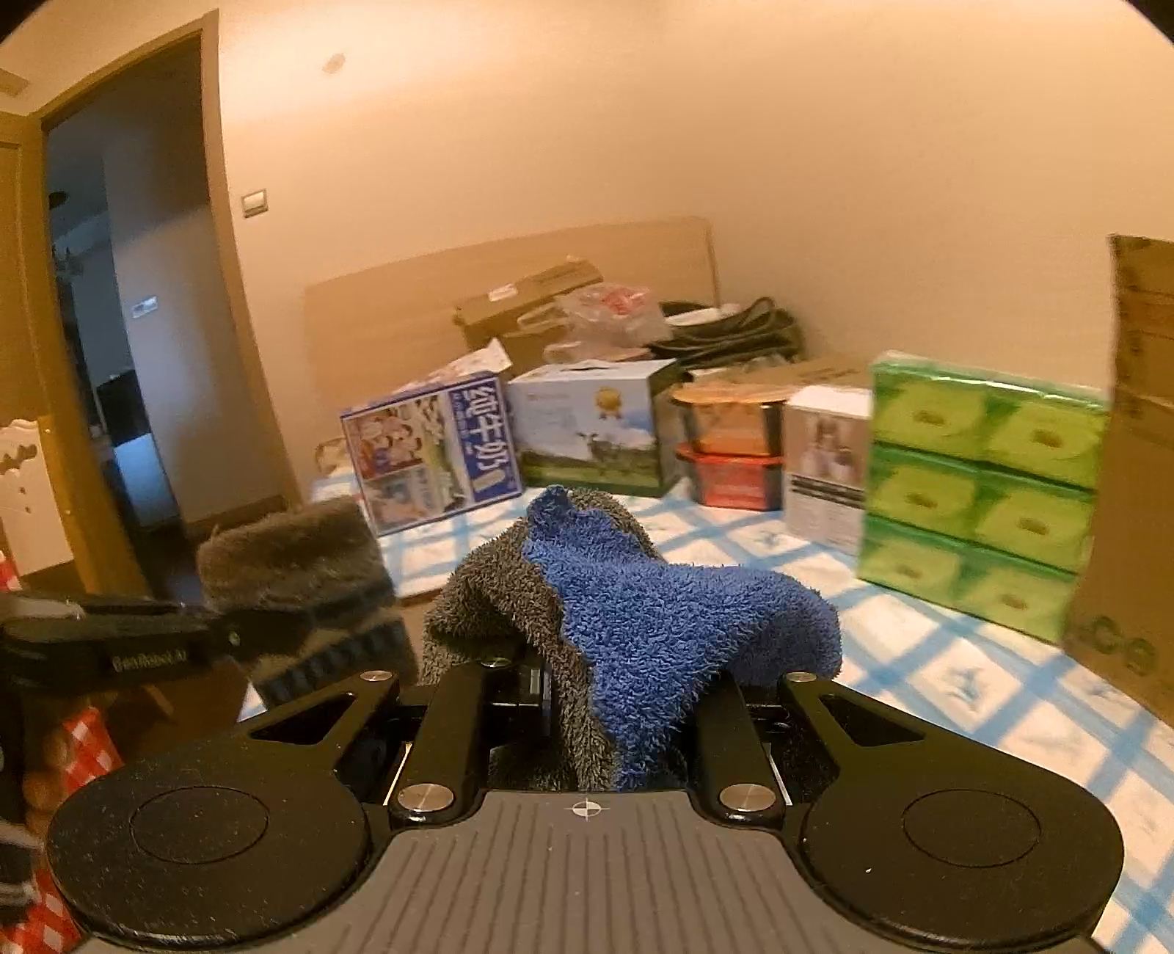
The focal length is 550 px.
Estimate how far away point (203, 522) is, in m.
2.585
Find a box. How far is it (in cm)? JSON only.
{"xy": [430, 448], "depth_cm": 90.1}
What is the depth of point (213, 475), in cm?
251.5
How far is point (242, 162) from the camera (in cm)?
122.1
